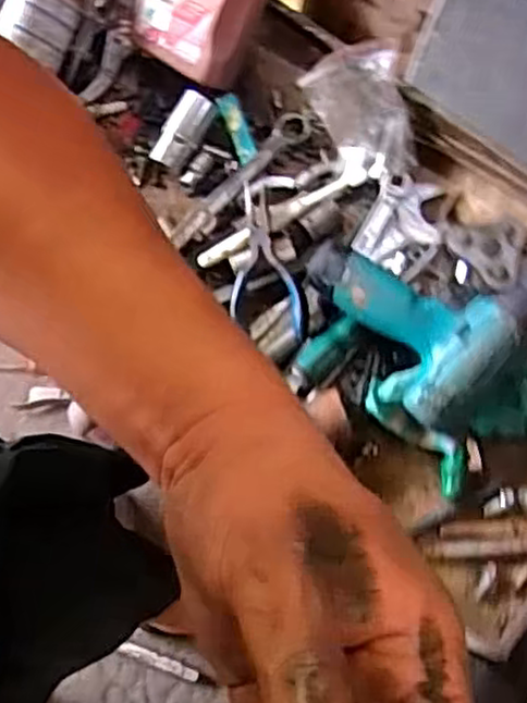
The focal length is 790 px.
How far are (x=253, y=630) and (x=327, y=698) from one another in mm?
26

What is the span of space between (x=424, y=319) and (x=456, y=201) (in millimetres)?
146

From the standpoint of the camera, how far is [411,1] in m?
1.252

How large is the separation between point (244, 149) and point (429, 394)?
326mm

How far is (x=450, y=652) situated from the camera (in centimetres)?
21.9

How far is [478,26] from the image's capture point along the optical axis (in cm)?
102.2

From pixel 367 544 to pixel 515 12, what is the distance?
36.79 inches

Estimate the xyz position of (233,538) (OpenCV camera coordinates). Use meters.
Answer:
(-0.008, 0.053, 0.224)

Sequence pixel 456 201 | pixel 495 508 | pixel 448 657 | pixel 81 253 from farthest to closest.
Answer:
pixel 456 201, pixel 495 508, pixel 81 253, pixel 448 657

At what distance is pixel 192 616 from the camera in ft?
0.901

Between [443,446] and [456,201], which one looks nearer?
[443,446]

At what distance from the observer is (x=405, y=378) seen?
688 millimetres

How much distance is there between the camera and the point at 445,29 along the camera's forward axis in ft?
3.484

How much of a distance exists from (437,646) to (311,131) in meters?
0.659

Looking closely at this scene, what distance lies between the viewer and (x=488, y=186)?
0.747 meters

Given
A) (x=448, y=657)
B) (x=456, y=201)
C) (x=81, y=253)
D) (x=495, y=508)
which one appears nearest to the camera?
(x=448, y=657)

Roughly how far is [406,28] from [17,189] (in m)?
1.152

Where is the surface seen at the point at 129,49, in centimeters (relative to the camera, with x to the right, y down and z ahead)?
(-13.7, -31.3, 82.8)

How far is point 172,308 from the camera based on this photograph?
11.85 inches

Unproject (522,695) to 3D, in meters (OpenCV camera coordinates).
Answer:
(0.375, 0.498, 1.119)

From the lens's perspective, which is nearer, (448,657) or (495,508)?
(448,657)

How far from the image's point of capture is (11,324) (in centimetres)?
32.0
